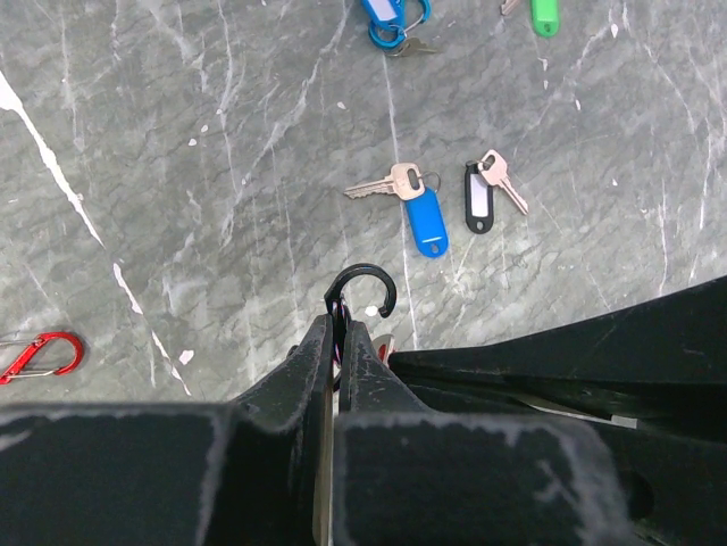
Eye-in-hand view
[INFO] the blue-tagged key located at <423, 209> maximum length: 40 millimetres
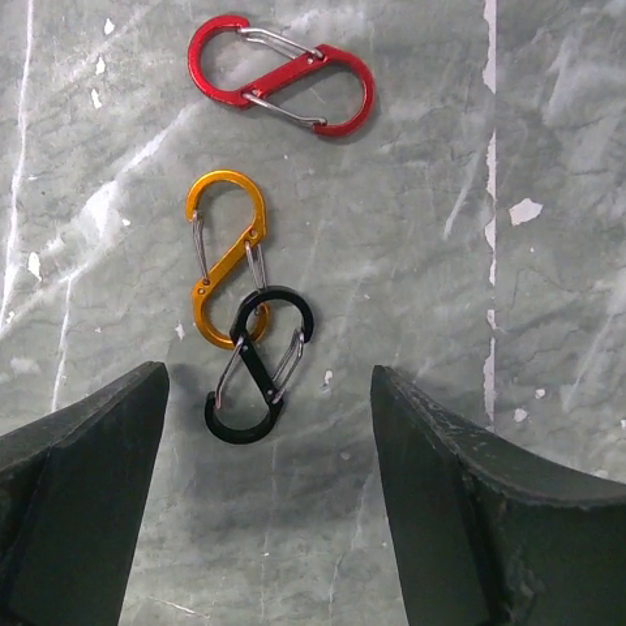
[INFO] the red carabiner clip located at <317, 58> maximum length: 52 millimetres
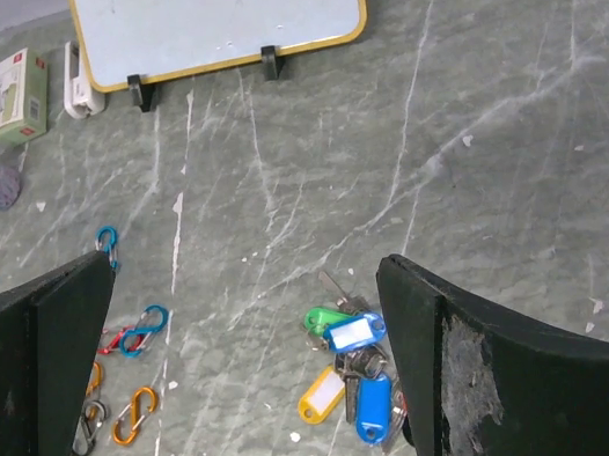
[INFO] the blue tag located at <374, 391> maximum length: 42 millimetres
